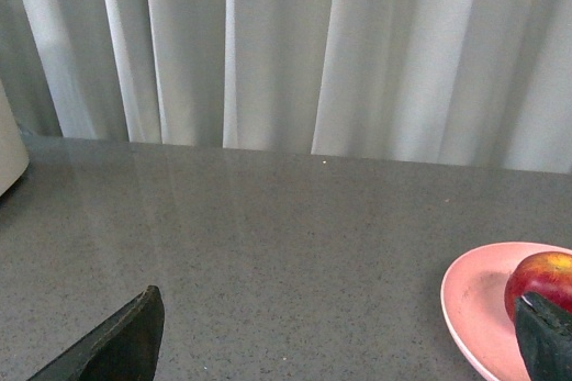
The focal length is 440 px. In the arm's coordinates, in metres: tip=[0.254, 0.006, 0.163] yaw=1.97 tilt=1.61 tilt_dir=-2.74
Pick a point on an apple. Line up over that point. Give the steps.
Apple: at (559, 283)
Where the gripper would land: below the image
Error right in the image ≈ 0.219 m
Error up in the image ≈ 0.215 m
Image right, in the arm's axes = (cos(yaw), sin(yaw)) = (cos(1.97), sin(1.97)) = (-0.389, 0.921)
Image up, in the arm's axes = (-sin(yaw), cos(yaw)) = (-0.921, -0.389)
Move = error right × image right + error up × image up = 0.219 × (-0.389, 0.921) + 0.215 × (-0.921, -0.389) = (-0.283, 0.118) m
Target = tip + move = (0.254, 0.006) + (-0.283, 0.118) = (-0.029, 0.124) m
Length of the move = √((-0.283)² + 0.118²) = 0.307 m
Lined up before moving (within 0.02 m)? 0.307 ≥ 0.02, so no
